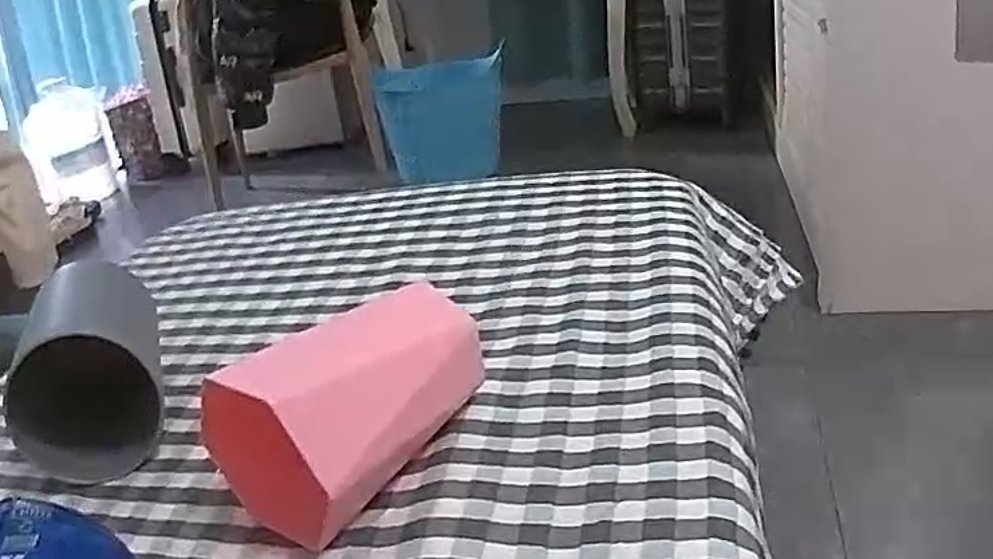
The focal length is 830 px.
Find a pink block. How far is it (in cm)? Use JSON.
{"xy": [328, 410], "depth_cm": 25.1}
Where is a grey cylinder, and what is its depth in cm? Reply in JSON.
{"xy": [83, 386], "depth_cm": 34.8}
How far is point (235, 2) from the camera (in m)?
1.564
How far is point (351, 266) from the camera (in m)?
0.465
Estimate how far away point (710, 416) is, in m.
0.307
